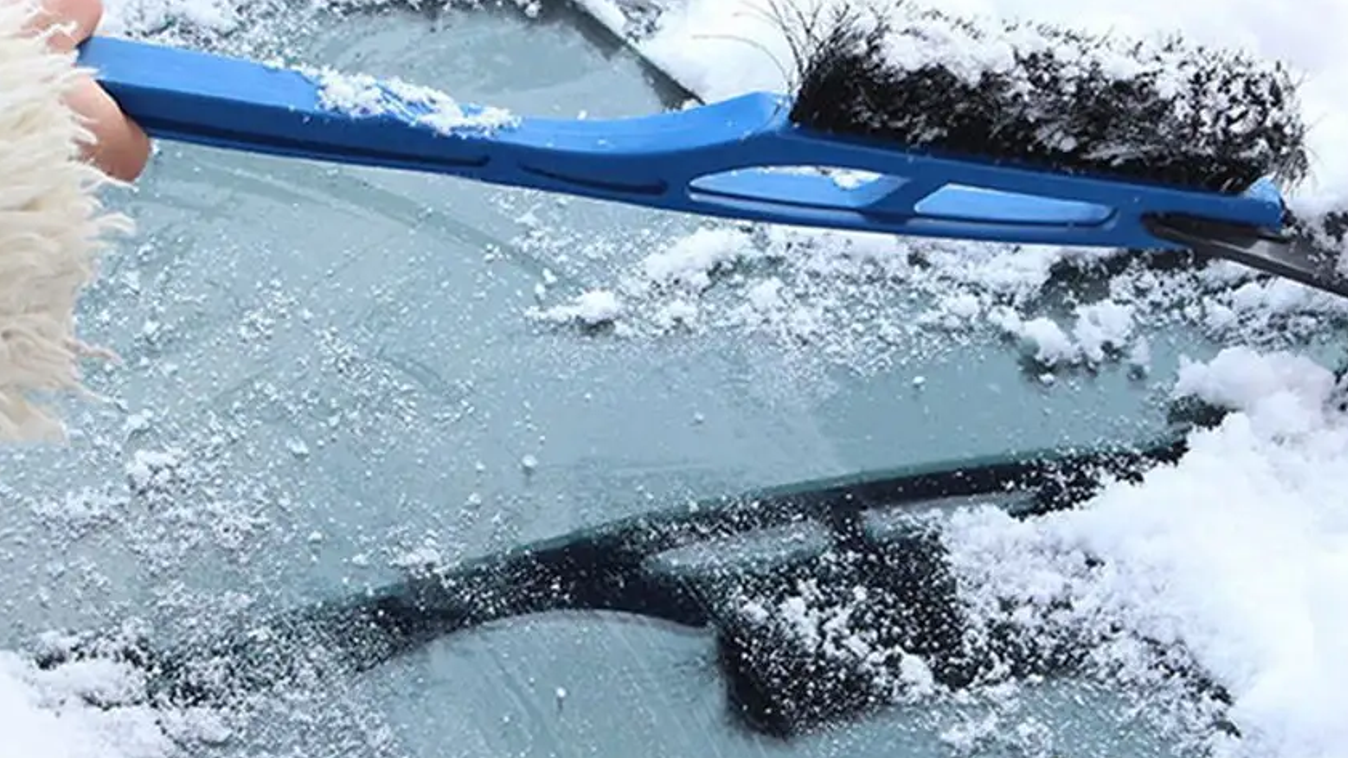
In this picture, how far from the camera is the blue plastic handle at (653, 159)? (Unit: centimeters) 84.4 cm.
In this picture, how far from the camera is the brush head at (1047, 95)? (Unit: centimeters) 83.1 cm.
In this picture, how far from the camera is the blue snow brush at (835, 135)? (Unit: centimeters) 83.2 cm.
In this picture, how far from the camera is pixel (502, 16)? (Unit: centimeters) 102.4 cm.
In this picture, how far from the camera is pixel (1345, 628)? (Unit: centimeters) 77.5 cm.
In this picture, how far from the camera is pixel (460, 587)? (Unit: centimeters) 81.7 cm.
